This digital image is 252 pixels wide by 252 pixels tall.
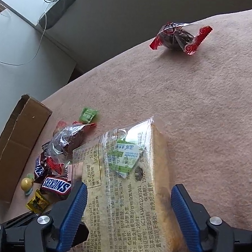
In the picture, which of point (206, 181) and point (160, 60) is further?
point (160, 60)

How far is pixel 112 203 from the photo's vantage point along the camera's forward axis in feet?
0.367

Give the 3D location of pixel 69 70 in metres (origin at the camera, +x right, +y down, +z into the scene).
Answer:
(-0.289, -0.295, 0.834)

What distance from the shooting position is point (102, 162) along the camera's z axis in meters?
0.135

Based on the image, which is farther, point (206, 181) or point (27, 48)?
point (27, 48)

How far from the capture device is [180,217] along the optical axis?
85 millimetres

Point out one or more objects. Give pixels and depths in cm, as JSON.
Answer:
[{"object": "open cardboard box", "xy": [14, 150], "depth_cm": 31.4}]

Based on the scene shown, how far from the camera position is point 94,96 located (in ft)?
0.919

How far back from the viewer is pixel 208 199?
106mm

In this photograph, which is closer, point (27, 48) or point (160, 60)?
point (160, 60)

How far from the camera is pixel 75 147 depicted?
0.227m

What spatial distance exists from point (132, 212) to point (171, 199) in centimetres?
2.8

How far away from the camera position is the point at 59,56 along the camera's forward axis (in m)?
0.791

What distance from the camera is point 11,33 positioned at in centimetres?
56.8

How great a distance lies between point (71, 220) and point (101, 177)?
5.1cm

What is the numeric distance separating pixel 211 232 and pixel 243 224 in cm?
4.3

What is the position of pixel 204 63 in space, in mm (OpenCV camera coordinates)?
(88, -73, 173)

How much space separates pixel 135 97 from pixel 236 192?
0.158 metres
